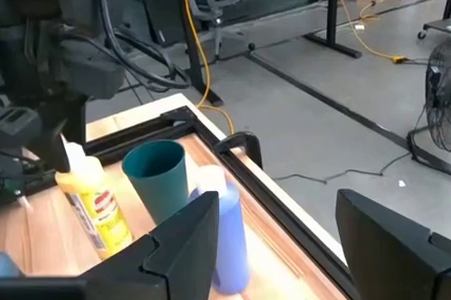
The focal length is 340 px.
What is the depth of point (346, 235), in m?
0.095
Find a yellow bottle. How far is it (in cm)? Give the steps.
Position in the image: (89, 194)
Opposite edges: (74, 208), (108, 188)
Size in pixels = sqrt((108 - 74)^2 + (208 - 188)^2) = 39 px
Physical size: about 4.3 cm
Distance from the camera = focal length * physical size / size in pixels = 340 * 4.3 / 39 = 37.5 cm
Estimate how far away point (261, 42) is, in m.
3.495
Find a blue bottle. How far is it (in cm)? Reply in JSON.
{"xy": [231, 276], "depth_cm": 37.1}
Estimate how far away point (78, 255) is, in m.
0.454
